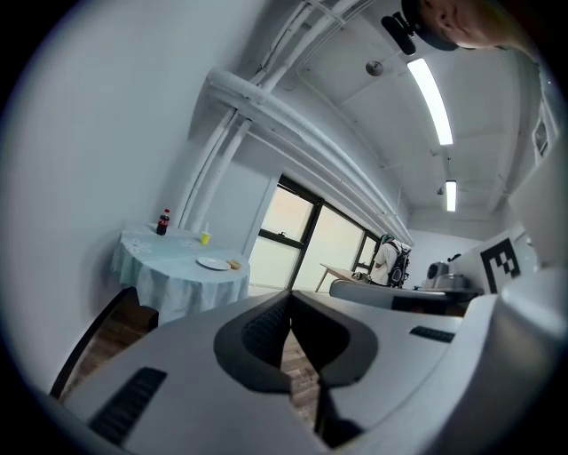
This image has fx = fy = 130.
Which one is more in the foreground, the spot at (330, 187) or the spot at (295, 295)? the spot at (295, 295)
Estimate the distance from the camera to the spot at (396, 226). I need it in metres. 2.50 m
Which is closer to the camera if you compare the spot at (349, 212) and the spot at (390, 259)? the spot at (390, 259)
Between the spot at (212, 229) and the spot at (381, 223), which is at greater depth? the spot at (381, 223)
